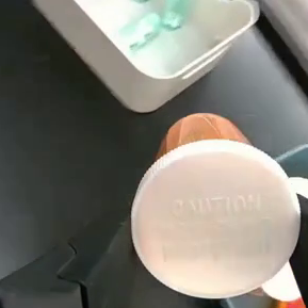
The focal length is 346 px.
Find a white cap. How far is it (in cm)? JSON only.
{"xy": [216, 214], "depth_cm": 9.3}
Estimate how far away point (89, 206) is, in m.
0.30
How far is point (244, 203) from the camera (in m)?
0.09
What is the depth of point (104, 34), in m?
0.27
